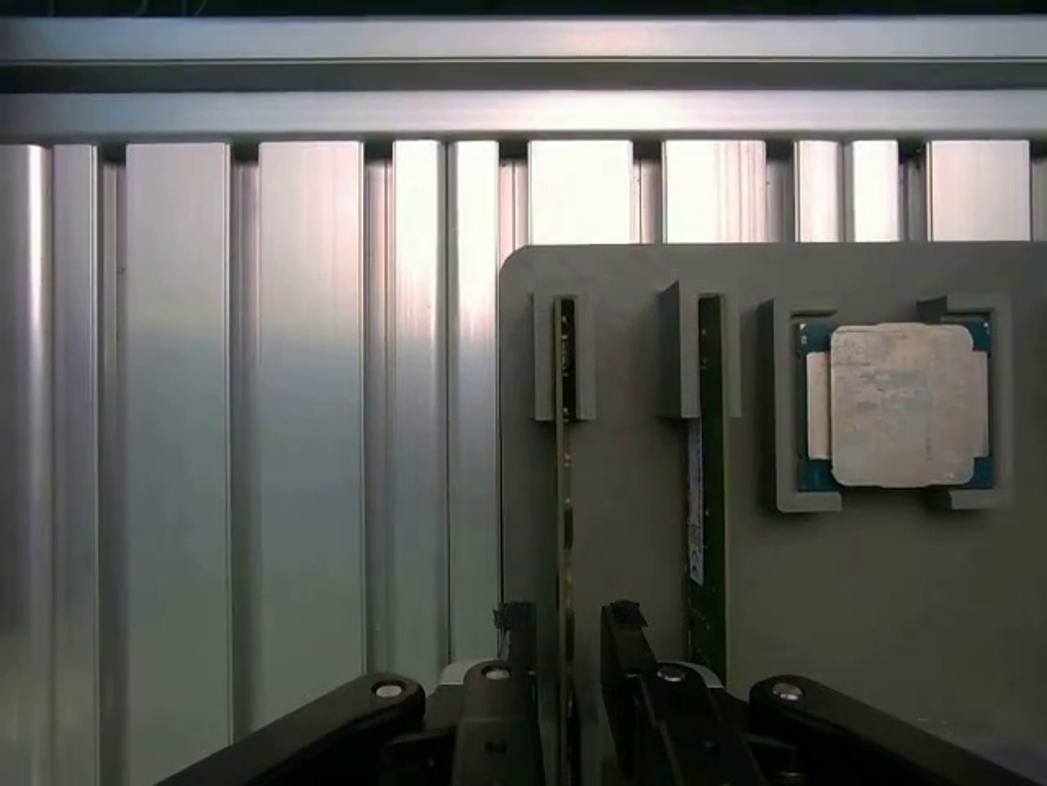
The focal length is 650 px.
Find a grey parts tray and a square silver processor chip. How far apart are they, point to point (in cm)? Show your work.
Grey parts tray: at (892, 596), depth ≈ 18.2 cm
Square silver processor chip: at (907, 416), depth ≈ 16.9 cm
Gap in the image plane ≈ 5.2 cm
Depth gap = 18.2 - 16.9 = 1.3 cm
Distance = √(gap in the image plane² + depth gap²) = √(5.2² + 1.3²) = 5.4 cm
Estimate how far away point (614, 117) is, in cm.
19.2
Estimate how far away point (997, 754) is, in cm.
18.1
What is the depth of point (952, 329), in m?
0.17
